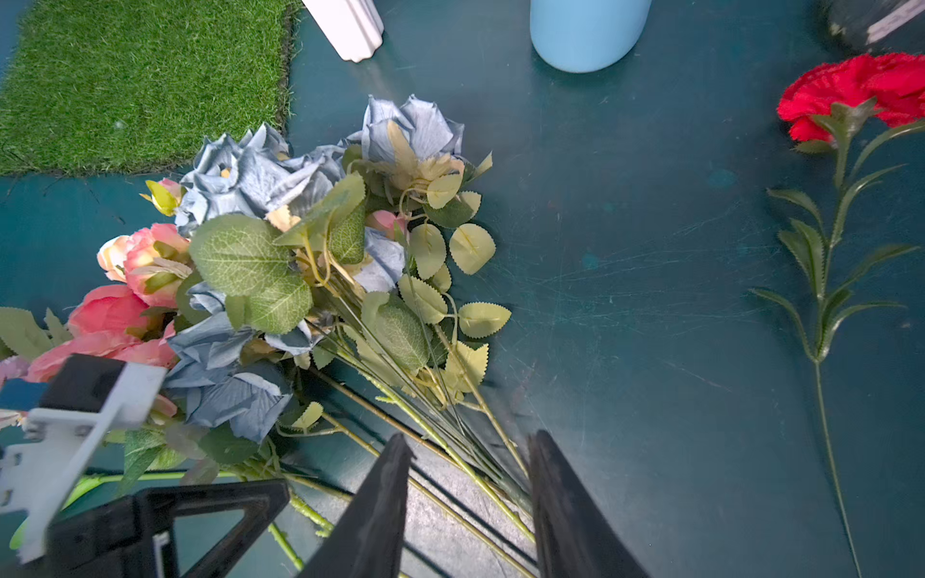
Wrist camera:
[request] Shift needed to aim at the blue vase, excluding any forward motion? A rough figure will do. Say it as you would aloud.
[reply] right nine centimetres, up thirteen centimetres
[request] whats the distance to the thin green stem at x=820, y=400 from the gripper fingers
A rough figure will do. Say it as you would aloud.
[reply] twenty-seven centimetres
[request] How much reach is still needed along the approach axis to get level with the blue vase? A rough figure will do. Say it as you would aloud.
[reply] twenty-five centimetres
